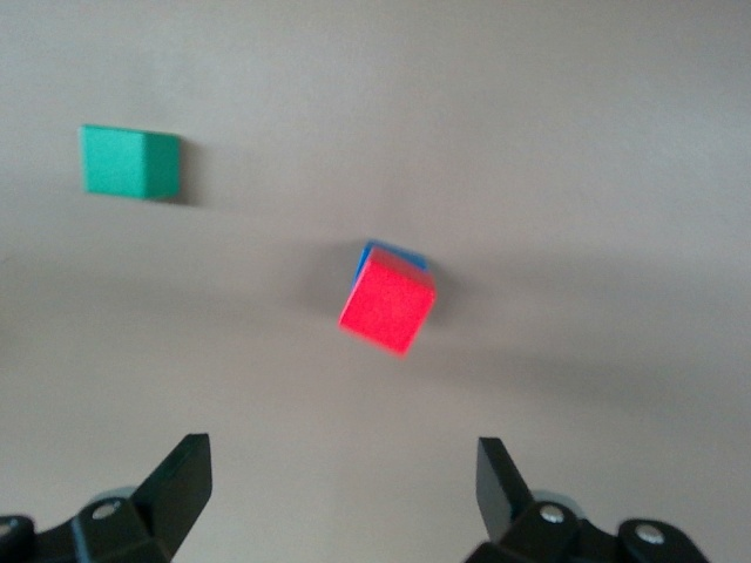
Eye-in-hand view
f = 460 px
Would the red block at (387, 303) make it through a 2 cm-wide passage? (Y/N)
N
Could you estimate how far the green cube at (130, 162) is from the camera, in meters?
0.32 m
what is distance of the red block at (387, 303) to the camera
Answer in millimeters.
302 mm
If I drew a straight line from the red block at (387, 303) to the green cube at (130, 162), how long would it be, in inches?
8 in
